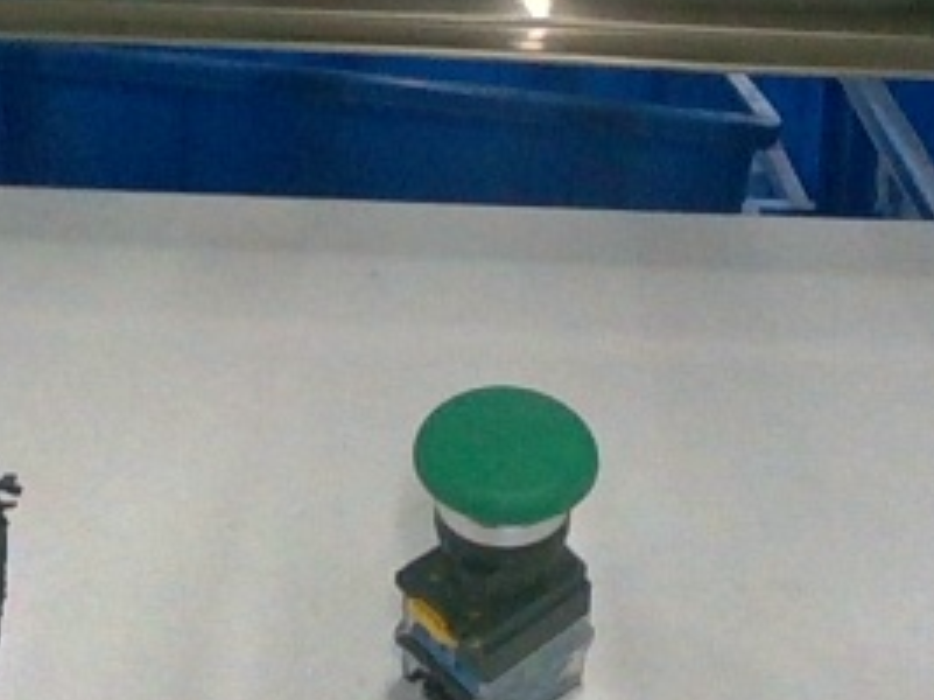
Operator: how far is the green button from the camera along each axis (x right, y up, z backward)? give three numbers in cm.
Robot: (1.2, -5.5, -28.7)
